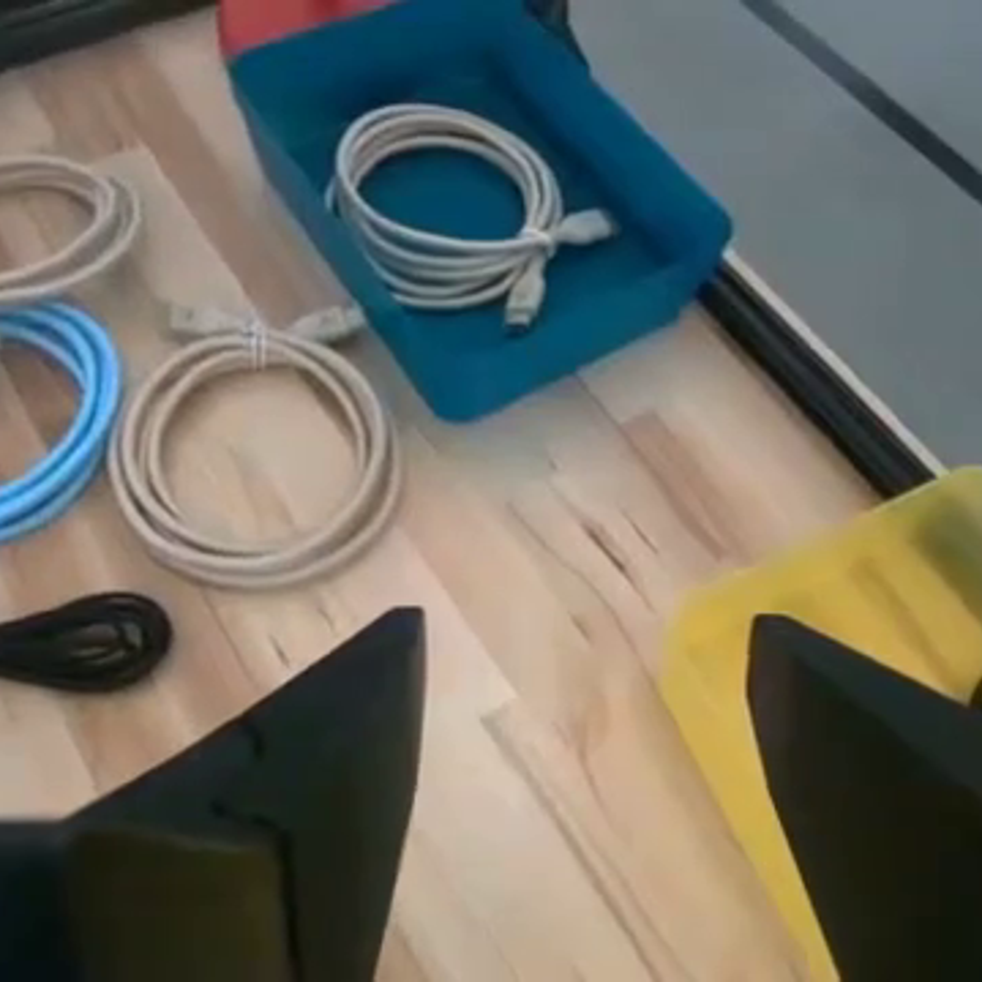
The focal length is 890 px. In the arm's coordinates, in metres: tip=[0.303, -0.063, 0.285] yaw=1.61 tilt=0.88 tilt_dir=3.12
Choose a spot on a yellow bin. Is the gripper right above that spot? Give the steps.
Yellow bin: pixel (945, 585)
Going straight down, the gripper lands at: (476, 899)
Gap right in the image ~ 0.238 m
Gap up in the image ~ 0.149 m
Image right, in the arm's axes = (cos(yaw), sin(yaw)) = (cos(1.61), sin(1.61)) = (-0.039, 0.999)
Image up, in the arm's axes = (-sin(yaw), cos(yaw)) = (-0.999, -0.039)
Move = gap right * image right + gap up * image up = 0.238 * (-0.039, 0.999) + 0.149 * (-0.999, -0.039) = (-0.158, 0.232) m
New position = tip + move = (0.303, -0.063) + (-0.158, 0.232) = (0.145, 0.169) m
Distance to move = sqrt((-0.158)**2 + 0.232**2) = 0.281 m
Lined up (within 0.02 m)? 0.281 >= 0.02, so no
